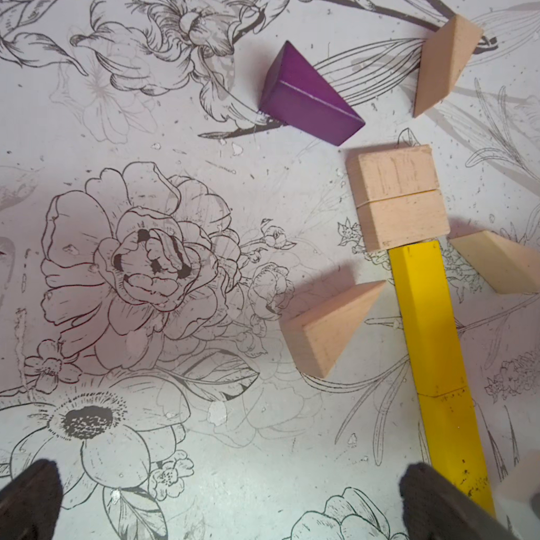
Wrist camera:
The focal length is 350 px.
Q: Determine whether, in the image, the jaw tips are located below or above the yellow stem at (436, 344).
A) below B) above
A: A) below
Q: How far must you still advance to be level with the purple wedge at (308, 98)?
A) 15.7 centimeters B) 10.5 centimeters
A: A) 15.7 centimeters
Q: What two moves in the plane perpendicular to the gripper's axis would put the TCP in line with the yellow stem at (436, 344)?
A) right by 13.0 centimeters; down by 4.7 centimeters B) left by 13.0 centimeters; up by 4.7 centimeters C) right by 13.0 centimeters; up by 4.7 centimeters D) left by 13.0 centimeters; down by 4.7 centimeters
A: A) right by 13.0 centimeters; down by 4.7 centimeters
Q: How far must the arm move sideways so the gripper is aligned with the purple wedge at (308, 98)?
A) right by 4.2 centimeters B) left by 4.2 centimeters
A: A) right by 4.2 centimeters
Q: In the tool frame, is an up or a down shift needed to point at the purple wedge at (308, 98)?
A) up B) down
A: A) up
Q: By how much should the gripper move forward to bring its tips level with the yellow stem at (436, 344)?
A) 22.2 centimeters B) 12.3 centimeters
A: B) 12.3 centimeters
